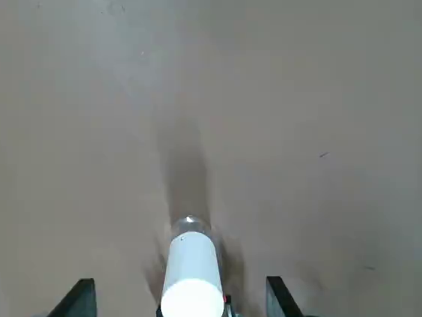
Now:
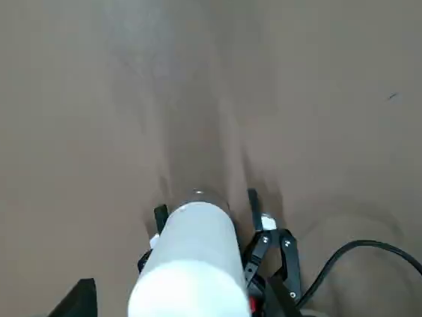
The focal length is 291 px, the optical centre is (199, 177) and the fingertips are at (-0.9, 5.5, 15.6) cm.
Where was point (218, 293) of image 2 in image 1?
[213, 300]
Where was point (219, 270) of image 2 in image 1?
[213, 288]
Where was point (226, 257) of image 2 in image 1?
[215, 277]
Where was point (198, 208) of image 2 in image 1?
[192, 237]
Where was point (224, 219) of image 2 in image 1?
[210, 245]
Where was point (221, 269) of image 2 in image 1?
[214, 286]
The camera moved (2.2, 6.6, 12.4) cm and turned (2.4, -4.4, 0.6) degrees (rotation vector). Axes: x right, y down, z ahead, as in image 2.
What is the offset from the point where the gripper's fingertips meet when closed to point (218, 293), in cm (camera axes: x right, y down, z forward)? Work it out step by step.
Same point in image 1: (213, 300)
Lens distortion: small, but there's too little parallax to triangulate reliably
Depth ~ 14.3 cm
Right of the camera = (x - centre x) * depth / focal length = (218 - 199) * 14.3 / 291 = 0.9 cm
Down from the camera = (y - centre y) * depth / focal length = (293 - 177) * 14.3 / 291 = 5.7 cm
Offset = (right, down, depth) - fingertips = (0.9, 5.7, 14.3) - (-0.9, 5.5, 15.6) = (1.8, 0.2, -1.3) cm
Is that point where the fingertips would close? yes
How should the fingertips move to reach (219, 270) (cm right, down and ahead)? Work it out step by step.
Same point in image 1: (213, 288)
Lens distortion: small, but there's too little parallax to triangulate reliably
Depth ~ 14.4 cm
Right of the camera = (x - centre x) * depth / focal length = (219 - 199) * 14.4 / 291 = 1.0 cm
Down from the camera = (y - centre y) * depth / focal length = (270 - 177) * 14.4 / 291 = 4.6 cm
Offset = (right, down, depth) - fingertips = (1.0, 4.6, 14.4) - (-0.9, 5.5, 15.6) = (1.9, -0.9, -1.2) cm
Is that point where the fingertips would close? yes
